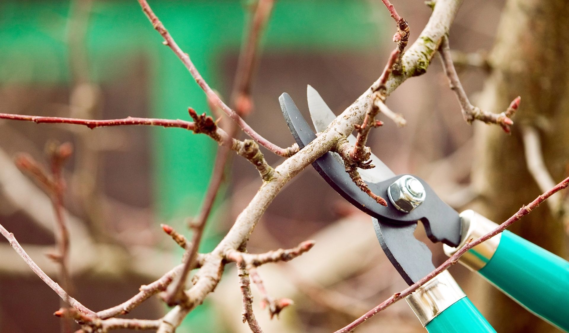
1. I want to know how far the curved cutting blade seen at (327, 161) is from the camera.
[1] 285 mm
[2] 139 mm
1
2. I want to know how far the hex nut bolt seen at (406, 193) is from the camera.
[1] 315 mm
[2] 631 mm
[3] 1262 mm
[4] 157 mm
1
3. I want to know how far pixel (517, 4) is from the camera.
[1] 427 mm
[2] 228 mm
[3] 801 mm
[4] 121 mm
1
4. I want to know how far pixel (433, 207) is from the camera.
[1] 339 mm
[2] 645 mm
1
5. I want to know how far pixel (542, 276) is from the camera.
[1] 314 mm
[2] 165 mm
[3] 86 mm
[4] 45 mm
1
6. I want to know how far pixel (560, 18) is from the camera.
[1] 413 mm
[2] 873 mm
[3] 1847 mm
1
